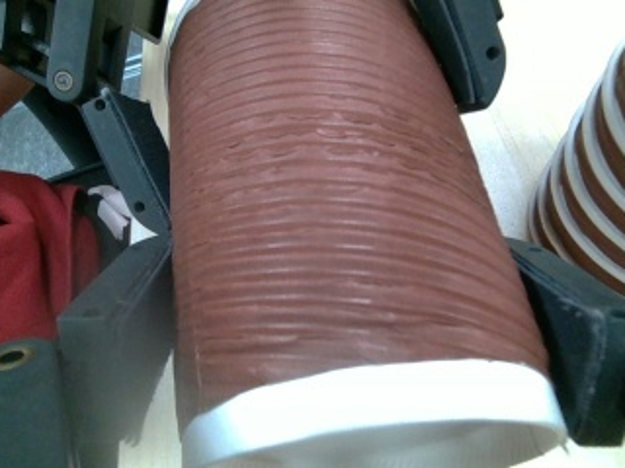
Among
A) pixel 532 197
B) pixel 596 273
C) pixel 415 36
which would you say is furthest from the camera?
pixel 532 197

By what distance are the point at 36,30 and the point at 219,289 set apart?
0.296ft

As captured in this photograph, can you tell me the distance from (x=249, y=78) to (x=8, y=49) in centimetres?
6.8

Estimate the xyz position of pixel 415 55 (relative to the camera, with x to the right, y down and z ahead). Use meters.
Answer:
(0.020, -0.036, 0.085)

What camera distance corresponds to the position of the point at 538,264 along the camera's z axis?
0.260ft

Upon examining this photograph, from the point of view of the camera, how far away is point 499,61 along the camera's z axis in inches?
3.94

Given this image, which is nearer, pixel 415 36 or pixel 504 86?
pixel 415 36

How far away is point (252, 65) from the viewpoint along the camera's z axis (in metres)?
0.077

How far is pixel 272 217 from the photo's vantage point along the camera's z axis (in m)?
0.062

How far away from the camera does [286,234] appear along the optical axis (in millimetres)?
60

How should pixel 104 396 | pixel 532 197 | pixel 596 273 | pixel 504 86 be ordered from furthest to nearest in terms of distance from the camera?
pixel 504 86 → pixel 532 197 → pixel 596 273 → pixel 104 396

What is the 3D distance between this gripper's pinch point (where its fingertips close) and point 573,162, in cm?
9.5

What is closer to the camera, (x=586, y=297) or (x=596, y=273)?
(x=586, y=297)

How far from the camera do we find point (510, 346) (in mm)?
60

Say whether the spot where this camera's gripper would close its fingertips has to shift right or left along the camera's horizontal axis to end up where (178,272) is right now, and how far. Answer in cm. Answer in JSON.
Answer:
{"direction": "left", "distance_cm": 2.6}

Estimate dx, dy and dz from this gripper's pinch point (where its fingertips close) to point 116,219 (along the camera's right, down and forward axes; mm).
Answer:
(-145, -17, 187)

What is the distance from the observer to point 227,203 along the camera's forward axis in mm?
67

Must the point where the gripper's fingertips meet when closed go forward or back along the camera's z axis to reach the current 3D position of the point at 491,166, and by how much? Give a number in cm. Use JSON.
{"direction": "forward", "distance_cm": 8.9}

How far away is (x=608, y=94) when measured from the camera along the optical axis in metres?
0.125

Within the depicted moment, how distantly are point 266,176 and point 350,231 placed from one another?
1.6 centimetres

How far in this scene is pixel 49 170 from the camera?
1.084 metres

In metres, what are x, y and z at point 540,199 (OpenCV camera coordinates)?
(0.091, -0.014, 0.174)

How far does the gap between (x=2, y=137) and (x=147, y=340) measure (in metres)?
1.420

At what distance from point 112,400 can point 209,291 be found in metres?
0.021

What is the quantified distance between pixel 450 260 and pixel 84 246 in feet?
0.914

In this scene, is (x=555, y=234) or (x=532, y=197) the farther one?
(x=532, y=197)

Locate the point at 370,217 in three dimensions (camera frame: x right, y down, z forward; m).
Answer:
(0.008, -0.002, 0.062)
